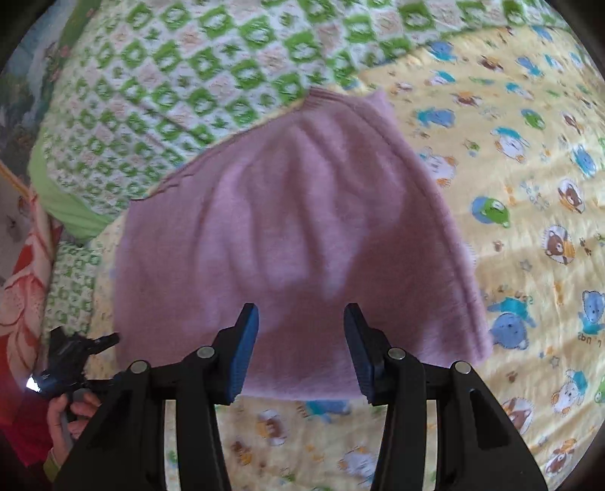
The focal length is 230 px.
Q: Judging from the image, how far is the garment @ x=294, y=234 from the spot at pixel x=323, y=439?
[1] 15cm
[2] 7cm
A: 1
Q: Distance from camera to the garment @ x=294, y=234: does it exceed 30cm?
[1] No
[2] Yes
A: 1
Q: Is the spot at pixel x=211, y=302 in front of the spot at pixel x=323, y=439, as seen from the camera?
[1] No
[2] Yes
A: 1
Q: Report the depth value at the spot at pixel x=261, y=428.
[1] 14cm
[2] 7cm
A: 1
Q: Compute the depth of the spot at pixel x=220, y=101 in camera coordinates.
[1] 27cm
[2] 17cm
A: 1
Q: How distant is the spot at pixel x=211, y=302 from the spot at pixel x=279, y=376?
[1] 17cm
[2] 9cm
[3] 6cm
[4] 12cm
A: 2
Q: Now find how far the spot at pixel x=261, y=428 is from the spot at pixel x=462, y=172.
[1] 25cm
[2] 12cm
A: 1
